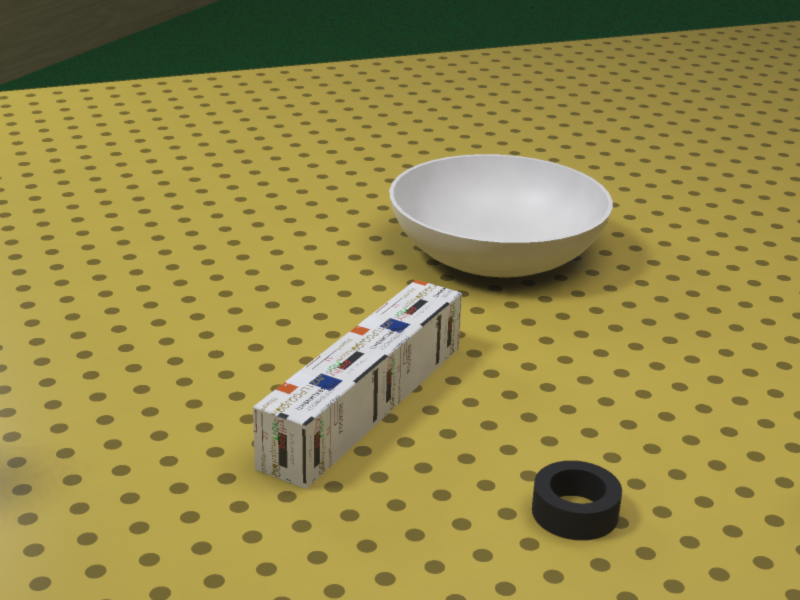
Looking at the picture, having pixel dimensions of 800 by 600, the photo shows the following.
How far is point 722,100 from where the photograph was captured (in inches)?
53.72

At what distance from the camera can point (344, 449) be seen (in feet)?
2.439

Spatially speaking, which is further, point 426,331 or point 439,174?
point 439,174

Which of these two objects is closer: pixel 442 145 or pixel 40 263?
pixel 40 263

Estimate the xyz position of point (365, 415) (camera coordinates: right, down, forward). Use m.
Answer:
(-0.021, 0.072, 0.757)

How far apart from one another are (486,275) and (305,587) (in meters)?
0.368

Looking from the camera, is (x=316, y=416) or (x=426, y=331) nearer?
(x=316, y=416)

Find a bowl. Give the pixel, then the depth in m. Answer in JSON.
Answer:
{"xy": [499, 212], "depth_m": 1.045}

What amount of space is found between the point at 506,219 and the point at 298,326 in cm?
24.3

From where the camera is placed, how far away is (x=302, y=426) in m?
0.694

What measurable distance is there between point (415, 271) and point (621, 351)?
18.7cm

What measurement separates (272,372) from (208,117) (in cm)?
51.6

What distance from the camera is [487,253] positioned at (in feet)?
2.968

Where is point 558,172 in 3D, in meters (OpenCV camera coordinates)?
(0.134, -0.108, 1.035)

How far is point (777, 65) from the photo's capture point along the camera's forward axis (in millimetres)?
1488

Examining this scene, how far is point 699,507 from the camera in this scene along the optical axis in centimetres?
70.9

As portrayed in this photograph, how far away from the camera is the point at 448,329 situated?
32.93 inches

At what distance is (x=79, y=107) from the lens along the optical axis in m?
1.287
